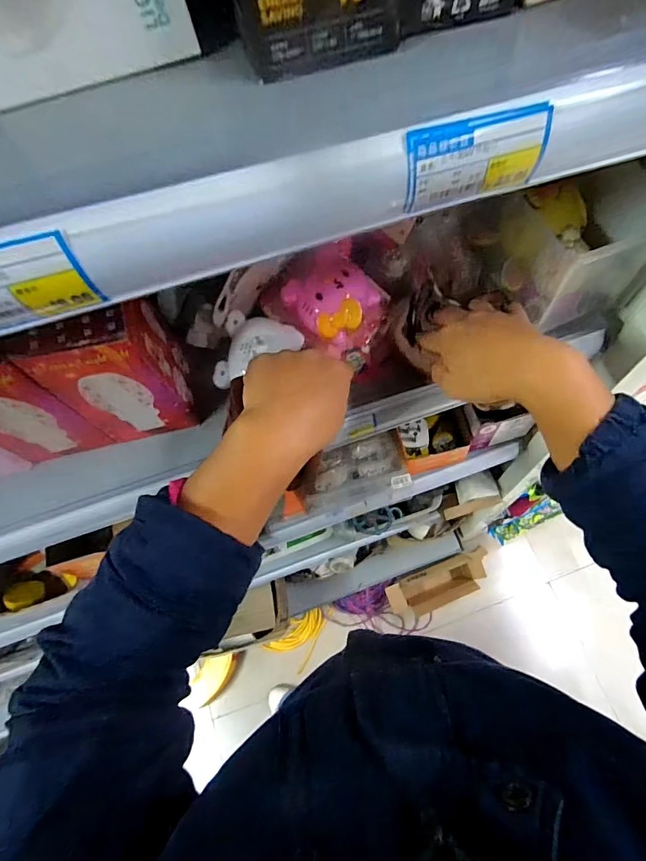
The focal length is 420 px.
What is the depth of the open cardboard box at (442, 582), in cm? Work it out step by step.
Edges: (389, 607), (484, 565)
Real size ≈ 33.7 cm
Size in pixels = √((484 − 389)² + (607 − 565)²) = 104 px
Distance = focal length × real size / size in pixels = 420 × 33.7 / 104 = 136.1 cm
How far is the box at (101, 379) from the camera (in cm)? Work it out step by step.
Edges: (36, 384), (177, 344)
Real size ≈ 12.4 cm
Size in pixels = √((177 − 36)² + (384 − 344)²) = 147 px
Distance = focal length × real size / size in pixels = 420 × 12.4 / 147 = 35.4 cm
